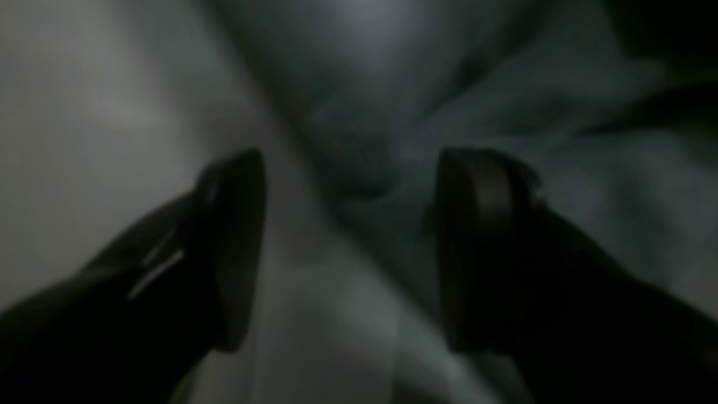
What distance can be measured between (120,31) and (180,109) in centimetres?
2.4

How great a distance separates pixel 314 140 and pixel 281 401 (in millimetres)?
64

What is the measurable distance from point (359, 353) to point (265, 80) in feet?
0.240

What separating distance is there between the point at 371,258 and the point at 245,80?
5.4 centimetres

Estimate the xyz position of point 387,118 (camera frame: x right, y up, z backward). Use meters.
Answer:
(0.007, 0.022, -0.124)

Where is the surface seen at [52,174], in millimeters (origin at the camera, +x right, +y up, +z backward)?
(-70, 6, -110)

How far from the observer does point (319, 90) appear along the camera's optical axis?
12.0 centimetres

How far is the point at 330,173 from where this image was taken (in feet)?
0.390

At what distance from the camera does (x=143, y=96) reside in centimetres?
11.7

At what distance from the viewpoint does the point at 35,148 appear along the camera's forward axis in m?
0.110

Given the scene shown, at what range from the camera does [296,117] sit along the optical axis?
0.119 metres

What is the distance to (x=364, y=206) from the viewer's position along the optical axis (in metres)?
0.120

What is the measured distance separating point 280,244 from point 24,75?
0.233ft

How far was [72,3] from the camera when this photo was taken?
0.116 meters

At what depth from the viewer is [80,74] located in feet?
0.375

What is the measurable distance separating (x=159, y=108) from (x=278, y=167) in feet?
0.109

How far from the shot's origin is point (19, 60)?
11.2 cm

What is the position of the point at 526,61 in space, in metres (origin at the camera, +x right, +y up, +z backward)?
(0.050, 0.042, -0.141)
